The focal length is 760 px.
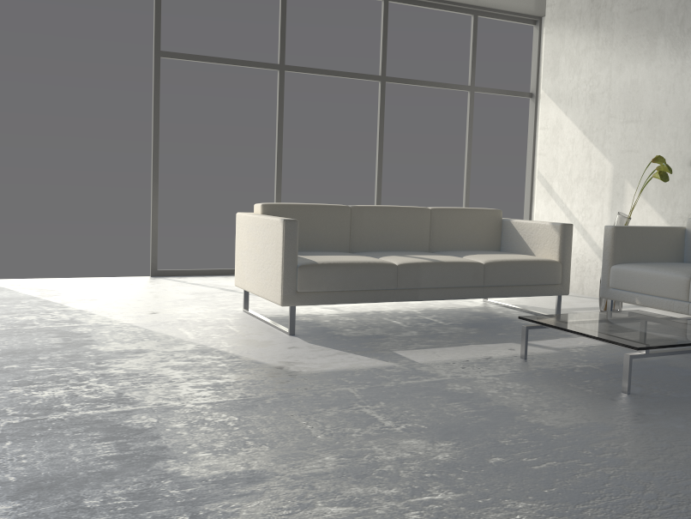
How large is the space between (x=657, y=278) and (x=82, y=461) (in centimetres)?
321

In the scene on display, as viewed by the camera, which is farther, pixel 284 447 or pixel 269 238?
pixel 269 238

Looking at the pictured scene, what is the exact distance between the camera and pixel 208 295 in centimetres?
517

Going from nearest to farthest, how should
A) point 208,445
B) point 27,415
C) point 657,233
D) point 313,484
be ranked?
1. point 313,484
2. point 208,445
3. point 27,415
4. point 657,233

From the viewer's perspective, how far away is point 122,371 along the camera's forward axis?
3045mm

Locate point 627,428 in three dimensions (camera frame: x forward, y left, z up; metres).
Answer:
(2.49, -0.93, -0.56)

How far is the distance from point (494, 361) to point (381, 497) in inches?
65.3

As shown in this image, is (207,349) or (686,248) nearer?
(207,349)

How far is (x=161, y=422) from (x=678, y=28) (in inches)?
171

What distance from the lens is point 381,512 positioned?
5.89 ft

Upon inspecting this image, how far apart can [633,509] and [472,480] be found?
400 millimetres

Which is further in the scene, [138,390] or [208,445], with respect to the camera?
[138,390]

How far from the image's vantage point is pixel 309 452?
2.19 m

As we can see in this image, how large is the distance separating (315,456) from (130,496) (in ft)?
1.72

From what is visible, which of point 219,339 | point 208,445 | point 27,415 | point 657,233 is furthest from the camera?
point 657,233

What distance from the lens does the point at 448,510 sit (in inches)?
71.4

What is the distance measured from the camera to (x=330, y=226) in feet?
14.9

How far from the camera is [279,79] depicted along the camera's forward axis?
6.36 m

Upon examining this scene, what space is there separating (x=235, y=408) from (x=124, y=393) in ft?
1.45

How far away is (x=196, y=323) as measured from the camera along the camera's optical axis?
162 inches

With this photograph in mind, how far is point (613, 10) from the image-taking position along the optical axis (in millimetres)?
5525

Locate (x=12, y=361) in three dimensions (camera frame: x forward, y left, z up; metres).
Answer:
(3.16, 1.36, -0.42)

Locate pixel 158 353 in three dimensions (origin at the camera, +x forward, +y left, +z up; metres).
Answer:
(3.40, 0.83, -0.41)
